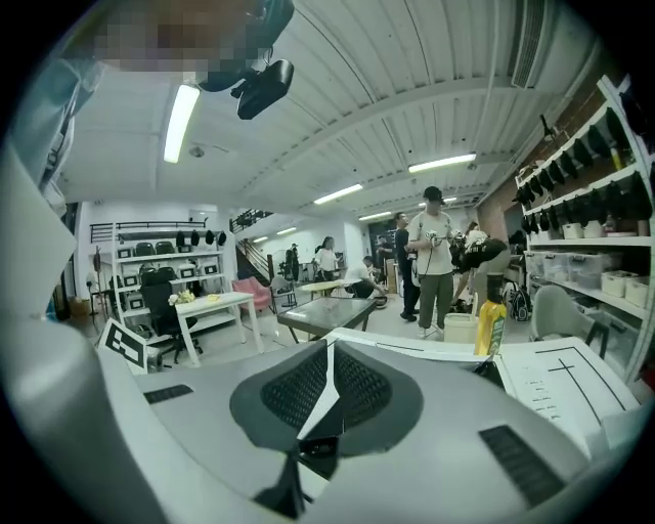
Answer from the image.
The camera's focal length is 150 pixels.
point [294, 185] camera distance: 3.43 m
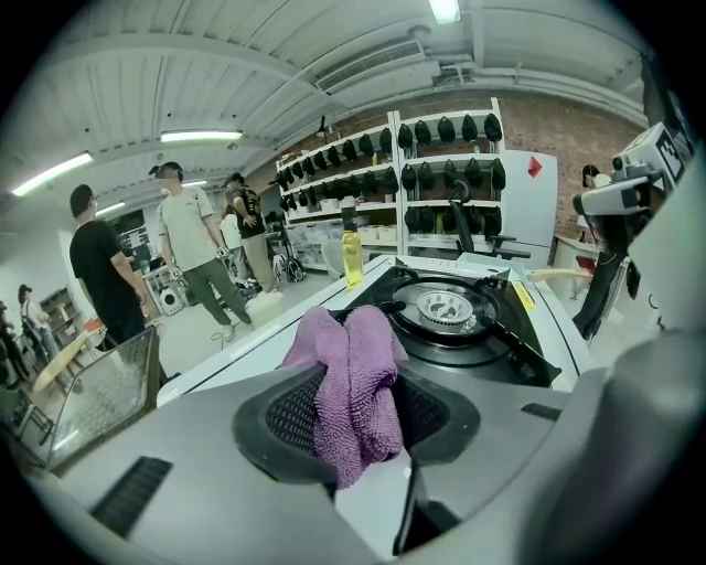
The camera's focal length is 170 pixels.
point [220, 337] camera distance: 1.49 m
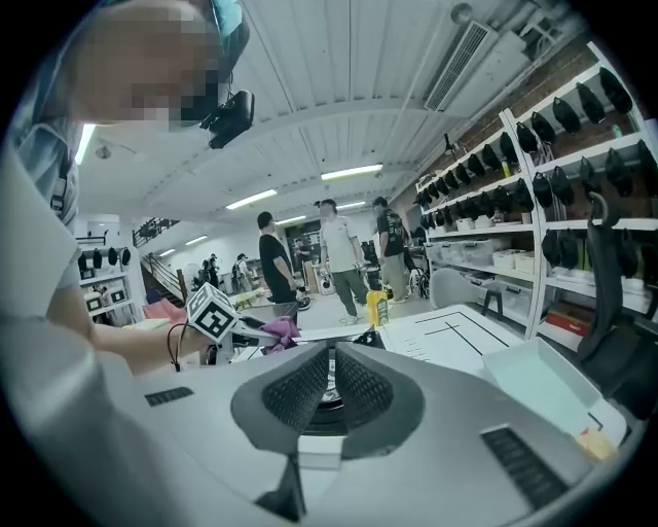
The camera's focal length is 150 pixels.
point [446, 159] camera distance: 2.23 m
